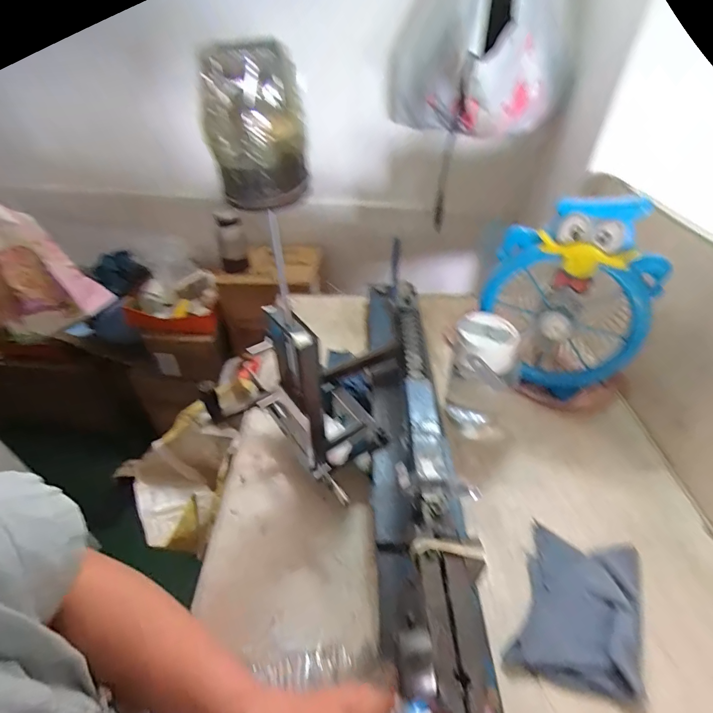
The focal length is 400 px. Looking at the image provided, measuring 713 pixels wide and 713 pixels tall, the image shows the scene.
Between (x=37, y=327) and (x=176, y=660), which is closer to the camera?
(x=176, y=660)

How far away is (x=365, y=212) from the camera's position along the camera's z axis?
122.8 cm

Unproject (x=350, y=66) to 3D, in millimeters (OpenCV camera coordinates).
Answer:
(-11, -525, 726)

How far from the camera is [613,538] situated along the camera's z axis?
0.475 m

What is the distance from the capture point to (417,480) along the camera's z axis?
37.1cm

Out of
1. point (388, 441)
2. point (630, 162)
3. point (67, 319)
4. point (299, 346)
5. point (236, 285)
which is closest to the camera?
point (299, 346)

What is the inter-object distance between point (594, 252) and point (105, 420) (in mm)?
1471

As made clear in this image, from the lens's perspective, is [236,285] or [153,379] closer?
[236,285]

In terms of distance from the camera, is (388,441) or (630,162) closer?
(388,441)

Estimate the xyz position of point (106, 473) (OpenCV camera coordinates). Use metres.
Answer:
(-0.847, 0.396, 1.362)

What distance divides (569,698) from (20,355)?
1520mm

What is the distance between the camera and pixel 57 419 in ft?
4.345

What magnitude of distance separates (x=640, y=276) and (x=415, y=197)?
82.3 centimetres

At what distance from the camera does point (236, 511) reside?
20.17 inches

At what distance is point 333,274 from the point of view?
1452 millimetres

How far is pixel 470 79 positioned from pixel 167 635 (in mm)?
779

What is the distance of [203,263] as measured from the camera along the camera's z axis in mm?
1305

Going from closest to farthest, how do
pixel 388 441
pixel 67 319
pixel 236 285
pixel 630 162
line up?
pixel 388 441 → pixel 630 162 → pixel 67 319 → pixel 236 285

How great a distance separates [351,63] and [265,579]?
0.832 m

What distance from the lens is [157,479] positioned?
2.247ft

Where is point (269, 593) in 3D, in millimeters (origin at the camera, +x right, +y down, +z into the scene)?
(-96, 260, 441)

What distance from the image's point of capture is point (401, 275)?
51.61 inches

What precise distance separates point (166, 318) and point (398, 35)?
35.43 inches
